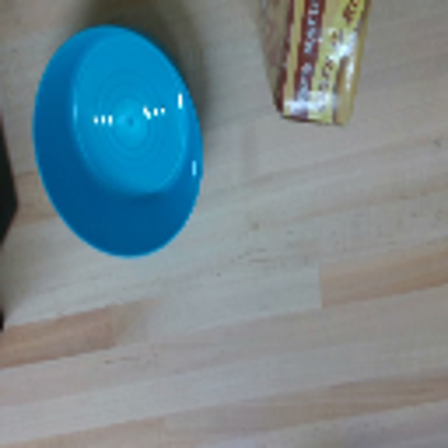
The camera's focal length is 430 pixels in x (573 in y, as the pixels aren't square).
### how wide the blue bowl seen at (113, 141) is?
149 mm

